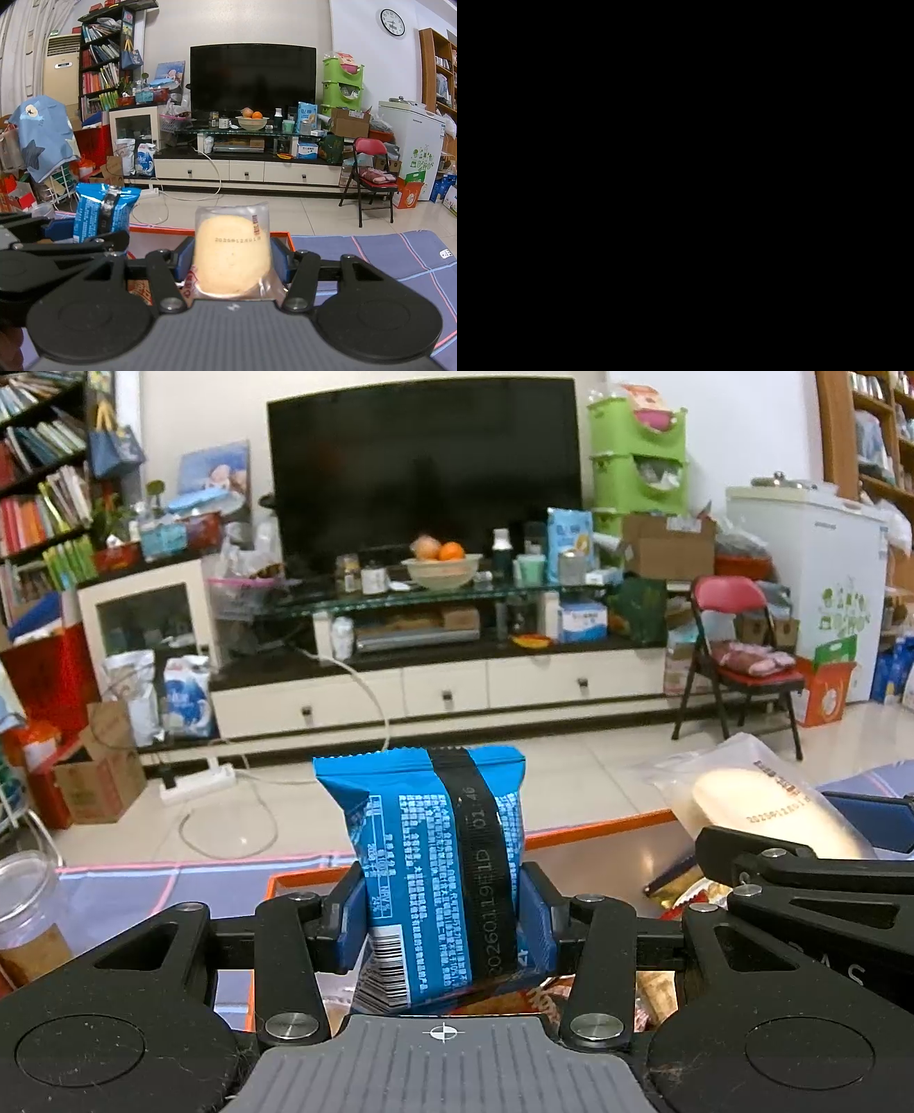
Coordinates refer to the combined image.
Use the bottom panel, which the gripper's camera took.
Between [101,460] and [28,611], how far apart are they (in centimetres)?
66.1

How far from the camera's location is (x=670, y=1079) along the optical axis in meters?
0.050

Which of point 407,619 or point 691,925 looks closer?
point 691,925

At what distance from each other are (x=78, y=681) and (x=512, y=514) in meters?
1.526

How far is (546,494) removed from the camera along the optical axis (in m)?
1.551

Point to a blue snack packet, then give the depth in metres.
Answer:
(433, 869), 0.134 metres

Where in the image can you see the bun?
(759, 805)

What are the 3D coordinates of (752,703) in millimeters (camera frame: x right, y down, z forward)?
(1052, -142, 1629)

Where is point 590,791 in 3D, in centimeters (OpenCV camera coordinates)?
(34.4, 12.5, 130.3)

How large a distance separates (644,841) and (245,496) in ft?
6.298

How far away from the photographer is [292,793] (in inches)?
53.65

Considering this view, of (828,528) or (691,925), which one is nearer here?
(691,925)

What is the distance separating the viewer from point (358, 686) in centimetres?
143.6

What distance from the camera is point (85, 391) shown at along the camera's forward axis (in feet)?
3.868

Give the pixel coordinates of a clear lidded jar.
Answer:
(20, 921)

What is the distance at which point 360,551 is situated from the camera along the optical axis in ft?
5.222

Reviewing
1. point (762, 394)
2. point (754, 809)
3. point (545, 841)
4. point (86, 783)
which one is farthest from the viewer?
point (762, 394)

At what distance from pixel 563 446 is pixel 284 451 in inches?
35.92

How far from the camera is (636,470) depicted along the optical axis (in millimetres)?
1592

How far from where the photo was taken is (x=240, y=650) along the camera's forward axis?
158.9 centimetres
